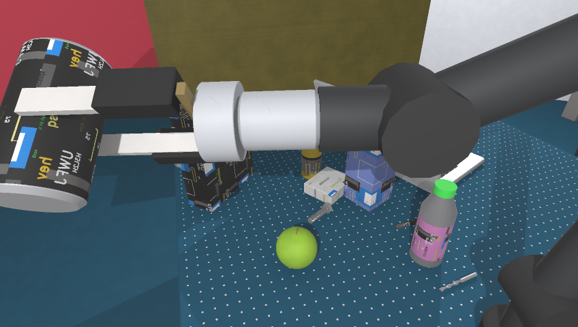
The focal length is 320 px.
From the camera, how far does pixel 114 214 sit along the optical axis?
1.826 meters

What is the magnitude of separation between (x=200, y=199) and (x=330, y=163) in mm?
324

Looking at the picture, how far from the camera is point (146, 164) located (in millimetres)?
2272

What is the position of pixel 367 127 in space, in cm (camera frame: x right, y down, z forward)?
(5.3, -2.5, 21.9)

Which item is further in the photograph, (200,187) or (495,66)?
(200,187)

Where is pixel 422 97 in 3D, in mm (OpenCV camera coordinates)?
(81, -40, 195)

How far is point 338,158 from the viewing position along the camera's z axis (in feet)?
2.672

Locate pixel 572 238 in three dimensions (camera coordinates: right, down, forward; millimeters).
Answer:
(276, 73, 315)

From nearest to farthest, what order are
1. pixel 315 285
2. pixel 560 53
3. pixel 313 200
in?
pixel 560 53 < pixel 315 285 < pixel 313 200

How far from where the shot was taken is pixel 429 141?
0.694 ft

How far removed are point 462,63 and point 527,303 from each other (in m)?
0.283

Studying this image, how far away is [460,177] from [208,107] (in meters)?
0.665

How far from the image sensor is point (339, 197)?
26.56 inches

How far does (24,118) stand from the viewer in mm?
216

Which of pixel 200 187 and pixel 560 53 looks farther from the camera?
pixel 200 187

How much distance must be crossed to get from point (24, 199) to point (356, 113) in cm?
23.3

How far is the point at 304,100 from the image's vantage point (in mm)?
223

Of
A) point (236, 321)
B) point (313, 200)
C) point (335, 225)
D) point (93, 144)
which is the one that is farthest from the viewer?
point (313, 200)

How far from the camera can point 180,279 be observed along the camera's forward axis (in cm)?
51.2

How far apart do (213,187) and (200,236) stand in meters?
0.096

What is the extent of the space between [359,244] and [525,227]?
313 mm

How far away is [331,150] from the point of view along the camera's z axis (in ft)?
0.781

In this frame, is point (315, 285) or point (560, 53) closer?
point (560, 53)
